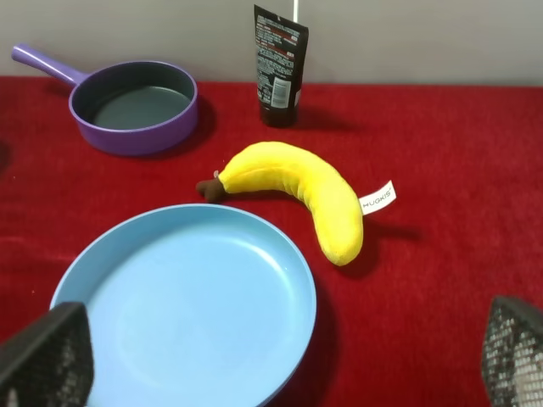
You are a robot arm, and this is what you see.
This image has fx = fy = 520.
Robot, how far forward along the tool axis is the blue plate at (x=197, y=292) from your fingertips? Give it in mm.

Around 287 mm.

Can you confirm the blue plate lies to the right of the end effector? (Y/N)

N.

